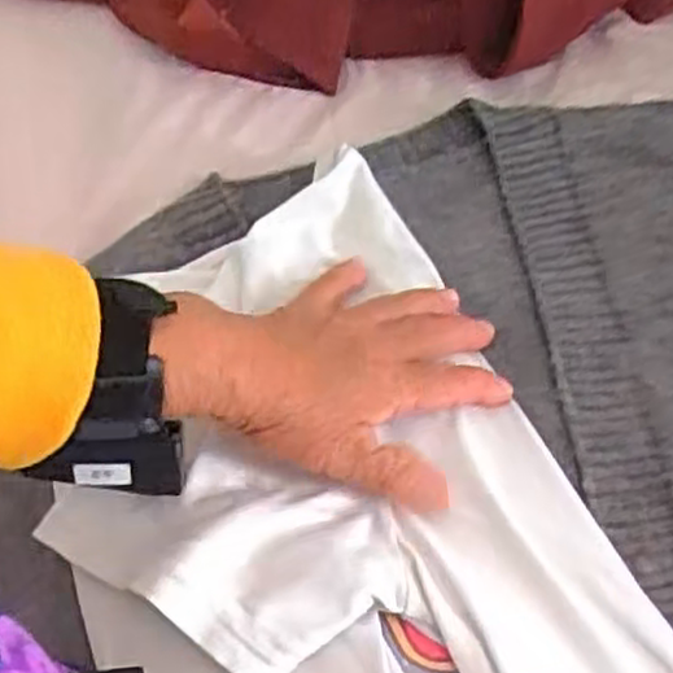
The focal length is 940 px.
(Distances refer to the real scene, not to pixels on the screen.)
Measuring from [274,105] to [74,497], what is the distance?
279mm

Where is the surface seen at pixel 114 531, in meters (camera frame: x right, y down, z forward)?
(-0.101, 0.089, 0.420)

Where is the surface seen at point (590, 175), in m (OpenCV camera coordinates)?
(0.139, -0.086, 0.537)

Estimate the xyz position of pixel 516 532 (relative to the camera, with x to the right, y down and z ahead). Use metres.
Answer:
(0.078, 0.086, 0.407)

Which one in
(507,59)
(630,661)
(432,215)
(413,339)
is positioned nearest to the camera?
(630,661)

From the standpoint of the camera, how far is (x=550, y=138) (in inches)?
21.65

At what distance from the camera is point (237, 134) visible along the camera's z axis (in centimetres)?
57.5

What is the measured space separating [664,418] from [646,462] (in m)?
0.03

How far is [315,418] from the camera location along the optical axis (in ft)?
1.30

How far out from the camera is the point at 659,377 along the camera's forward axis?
0.47 m

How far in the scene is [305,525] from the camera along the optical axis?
0.41 m

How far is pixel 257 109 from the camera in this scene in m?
0.59

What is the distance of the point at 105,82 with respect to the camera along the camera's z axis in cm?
69.6

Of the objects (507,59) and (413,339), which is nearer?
(413,339)

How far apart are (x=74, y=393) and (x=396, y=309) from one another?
180mm

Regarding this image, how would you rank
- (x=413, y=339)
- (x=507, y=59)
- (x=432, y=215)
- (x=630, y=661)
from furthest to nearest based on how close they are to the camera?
(x=507, y=59)
(x=432, y=215)
(x=413, y=339)
(x=630, y=661)

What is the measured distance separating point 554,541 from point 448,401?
82 millimetres

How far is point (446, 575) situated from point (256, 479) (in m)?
0.10

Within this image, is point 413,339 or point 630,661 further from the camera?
point 413,339

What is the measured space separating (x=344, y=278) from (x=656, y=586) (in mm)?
210

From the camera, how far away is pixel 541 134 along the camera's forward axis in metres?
0.55

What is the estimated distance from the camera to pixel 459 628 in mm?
384

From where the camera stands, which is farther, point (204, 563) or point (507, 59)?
point (507, 59)
